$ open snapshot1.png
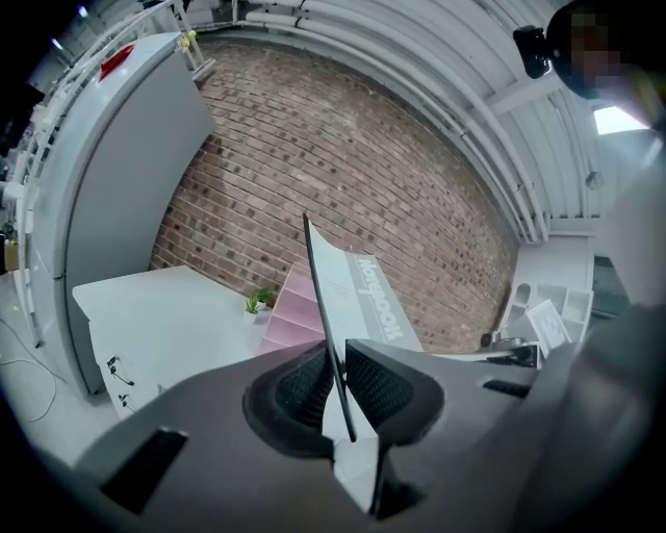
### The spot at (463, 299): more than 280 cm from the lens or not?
No.

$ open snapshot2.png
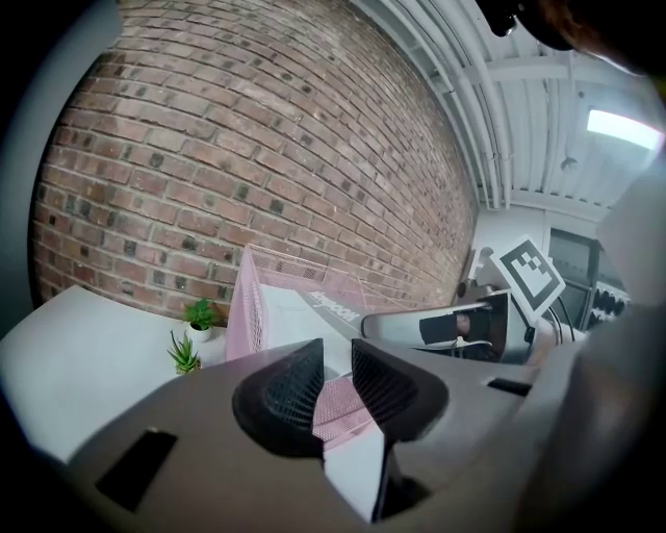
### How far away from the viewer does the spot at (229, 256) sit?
38.3 cm.

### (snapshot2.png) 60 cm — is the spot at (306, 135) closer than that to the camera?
Yes.

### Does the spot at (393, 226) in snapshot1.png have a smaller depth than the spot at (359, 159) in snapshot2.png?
No.

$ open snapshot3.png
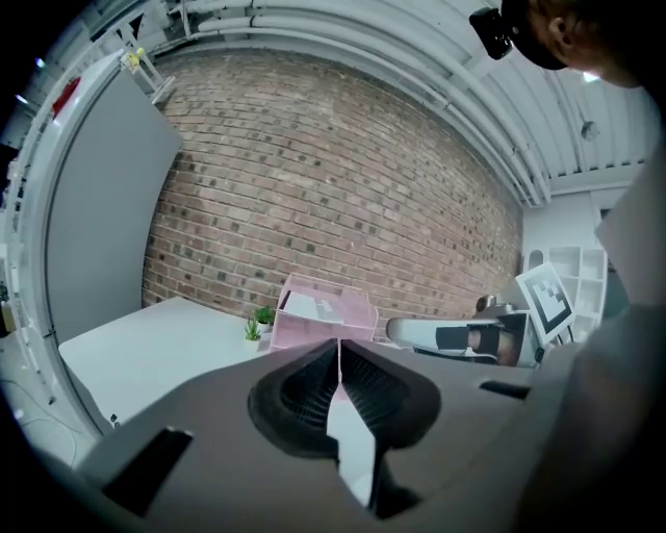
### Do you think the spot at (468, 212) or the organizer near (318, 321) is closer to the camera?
The organizer near (318, 321).

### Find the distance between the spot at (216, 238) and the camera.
59.8 cm.

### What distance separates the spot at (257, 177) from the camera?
61.7 cm.

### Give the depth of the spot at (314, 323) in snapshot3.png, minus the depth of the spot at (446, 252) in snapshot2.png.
-93.8 cm.

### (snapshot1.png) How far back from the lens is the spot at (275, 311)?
38.5 cm.

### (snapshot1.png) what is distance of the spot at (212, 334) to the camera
38.2 cm.

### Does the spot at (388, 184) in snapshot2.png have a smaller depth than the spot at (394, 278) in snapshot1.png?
Yes.

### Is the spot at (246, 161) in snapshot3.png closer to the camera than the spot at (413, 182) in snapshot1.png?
Yes.

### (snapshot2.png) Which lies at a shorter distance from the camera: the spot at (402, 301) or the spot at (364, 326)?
The spot at (364, 326).

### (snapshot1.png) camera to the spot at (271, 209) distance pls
72.1 cm.

